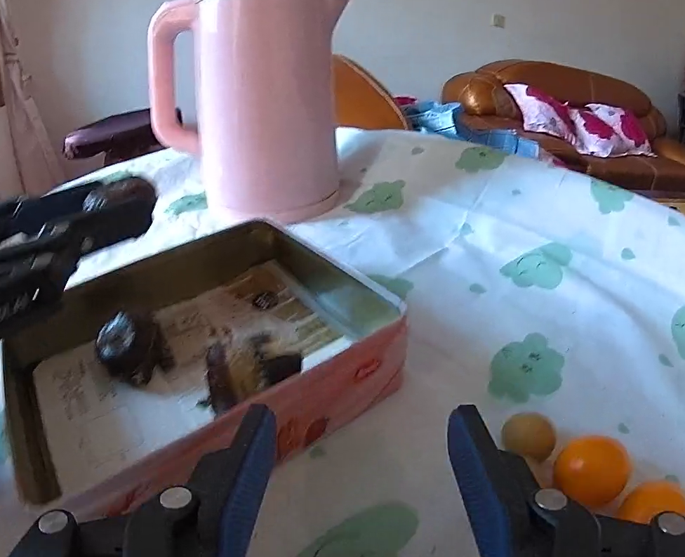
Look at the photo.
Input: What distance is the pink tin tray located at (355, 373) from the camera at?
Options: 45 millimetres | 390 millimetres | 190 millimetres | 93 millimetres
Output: 190 millimetres
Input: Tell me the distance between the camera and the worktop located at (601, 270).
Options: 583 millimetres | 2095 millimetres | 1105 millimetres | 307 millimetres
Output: 307 millimetres
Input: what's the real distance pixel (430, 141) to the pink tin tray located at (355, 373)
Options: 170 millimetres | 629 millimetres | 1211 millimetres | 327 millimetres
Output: 327 millimetres
